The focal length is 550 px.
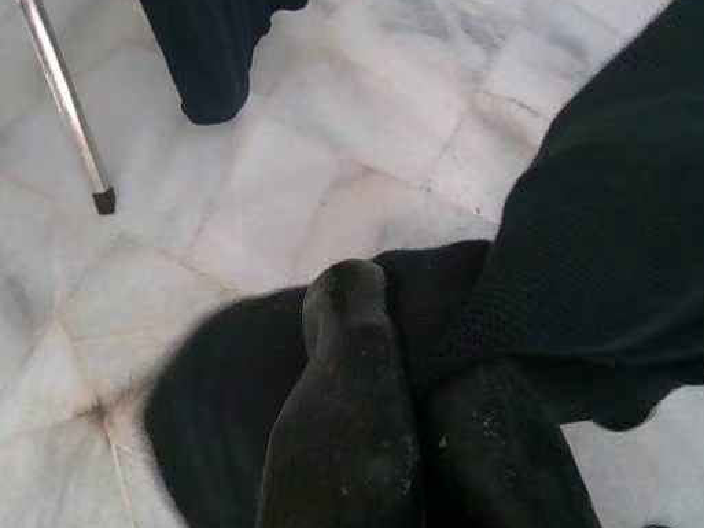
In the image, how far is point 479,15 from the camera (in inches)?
35.43

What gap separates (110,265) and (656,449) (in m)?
0.730

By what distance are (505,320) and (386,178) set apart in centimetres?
73.7

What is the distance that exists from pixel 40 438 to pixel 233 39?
55.6cm

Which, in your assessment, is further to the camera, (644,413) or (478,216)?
(478,216)

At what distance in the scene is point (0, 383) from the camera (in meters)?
0.686

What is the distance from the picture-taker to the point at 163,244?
753 mm

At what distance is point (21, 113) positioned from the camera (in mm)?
829

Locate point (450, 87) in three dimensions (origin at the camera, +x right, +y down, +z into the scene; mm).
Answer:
(152, -270, 853)

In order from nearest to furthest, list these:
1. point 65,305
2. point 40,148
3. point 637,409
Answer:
point 637,409
point 65,305
point 40,148

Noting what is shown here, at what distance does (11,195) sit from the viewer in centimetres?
77.8

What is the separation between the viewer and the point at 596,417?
9.7 cm

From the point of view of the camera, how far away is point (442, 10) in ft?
2.962

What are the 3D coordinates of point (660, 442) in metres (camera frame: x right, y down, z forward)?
(0.376, 0.217, 0.668)

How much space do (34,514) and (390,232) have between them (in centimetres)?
55.0

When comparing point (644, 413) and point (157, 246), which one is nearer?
point (644, 413)

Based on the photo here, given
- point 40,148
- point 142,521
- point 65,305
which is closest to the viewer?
point 142,521

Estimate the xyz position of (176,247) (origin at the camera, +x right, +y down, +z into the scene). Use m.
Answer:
(-0.236, -0.022, 0.752)

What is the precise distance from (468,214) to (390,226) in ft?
0.365

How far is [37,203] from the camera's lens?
774 mm

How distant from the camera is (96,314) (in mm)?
718

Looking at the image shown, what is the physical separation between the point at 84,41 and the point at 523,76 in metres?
0.690

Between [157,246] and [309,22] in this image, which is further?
[309,22]
